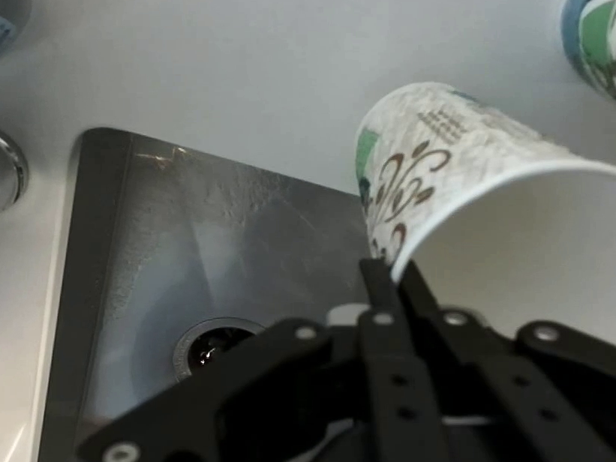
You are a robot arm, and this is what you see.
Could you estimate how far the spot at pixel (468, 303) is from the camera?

around 20.6 centimetres

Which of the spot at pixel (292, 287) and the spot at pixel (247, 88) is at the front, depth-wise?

the spot at pixel (247, 88)

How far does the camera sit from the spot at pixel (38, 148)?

around 26.6 centimetres

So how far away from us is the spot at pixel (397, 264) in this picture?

around 15.4 centimetres

